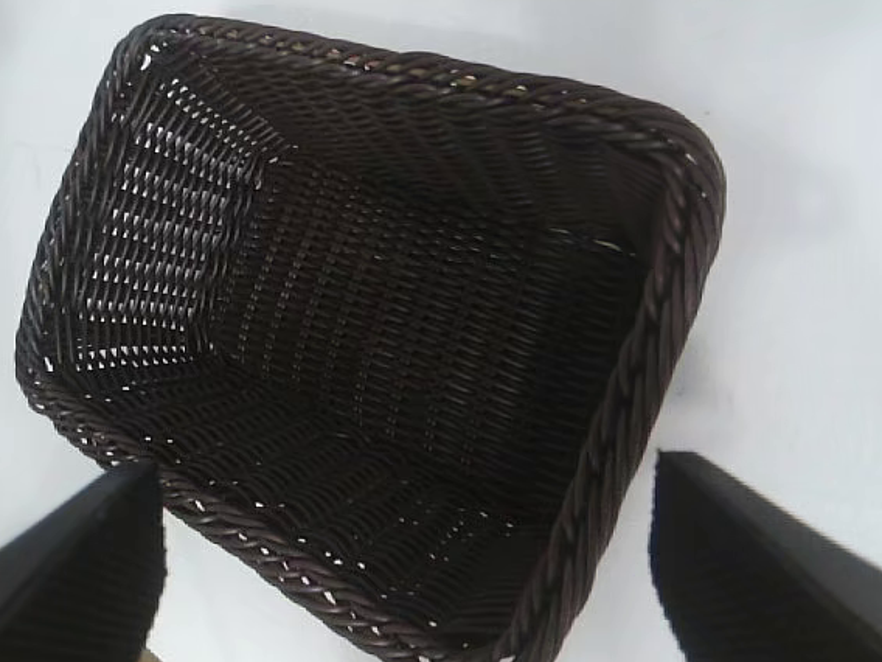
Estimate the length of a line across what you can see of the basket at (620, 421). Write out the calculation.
Real span ≈ 18.6 cm
Edge pixels: (255, 569), (450, 60)
Span in the image = √((450 - 255)² + (569 - 60)²) = 545 px
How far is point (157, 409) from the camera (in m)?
0.358
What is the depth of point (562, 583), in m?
0.211
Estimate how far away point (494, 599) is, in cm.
25.1
